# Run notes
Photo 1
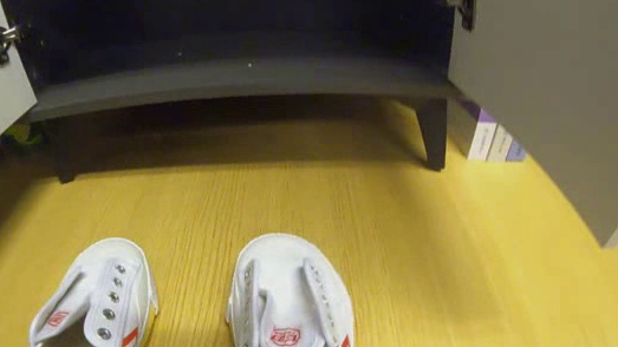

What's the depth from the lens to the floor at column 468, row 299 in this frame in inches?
11.9 inches.
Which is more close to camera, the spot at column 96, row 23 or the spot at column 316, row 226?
The spot at column 316, row 226.
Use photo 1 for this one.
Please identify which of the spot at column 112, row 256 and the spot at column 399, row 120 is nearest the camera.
The spot at column 112, row 256.
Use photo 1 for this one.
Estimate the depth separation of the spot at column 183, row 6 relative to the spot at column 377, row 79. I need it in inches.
6.8 inches.
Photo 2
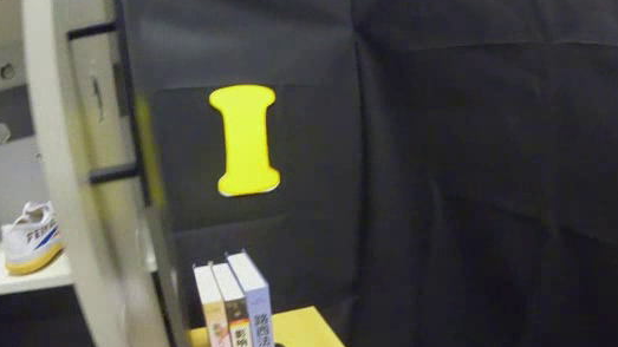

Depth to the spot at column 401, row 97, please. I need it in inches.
37.5 inches.
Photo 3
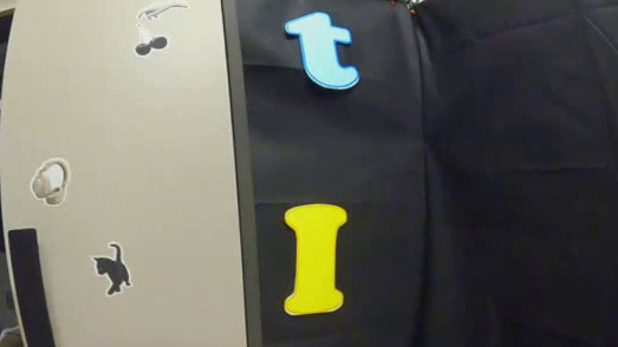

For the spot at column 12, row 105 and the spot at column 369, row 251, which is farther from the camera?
The spot at column 369, row 251.
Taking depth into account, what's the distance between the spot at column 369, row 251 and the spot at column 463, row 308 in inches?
12.5 inches.
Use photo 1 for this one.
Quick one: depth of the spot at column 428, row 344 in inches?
10.4 inches.
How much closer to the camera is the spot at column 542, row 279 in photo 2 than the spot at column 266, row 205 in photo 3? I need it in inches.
11.4 inches.
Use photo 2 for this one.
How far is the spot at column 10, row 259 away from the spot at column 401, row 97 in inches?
36.4 inches.
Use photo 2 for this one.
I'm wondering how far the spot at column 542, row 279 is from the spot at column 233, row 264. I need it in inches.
23.8 inches.
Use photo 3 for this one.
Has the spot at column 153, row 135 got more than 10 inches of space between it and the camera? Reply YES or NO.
YES.
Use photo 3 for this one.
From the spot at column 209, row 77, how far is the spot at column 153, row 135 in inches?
3.9 inches.
